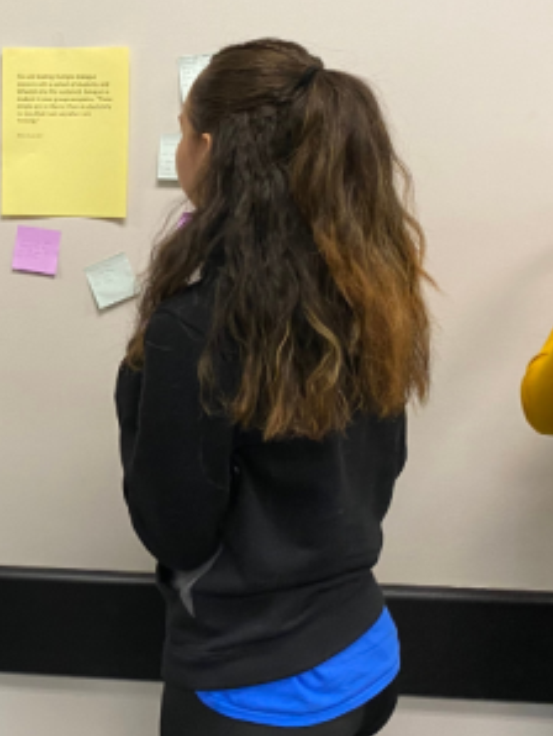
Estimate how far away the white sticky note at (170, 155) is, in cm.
133.1
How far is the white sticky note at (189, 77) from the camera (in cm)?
129.9
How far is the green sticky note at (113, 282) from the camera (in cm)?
137.1
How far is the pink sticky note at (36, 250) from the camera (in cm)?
137.6
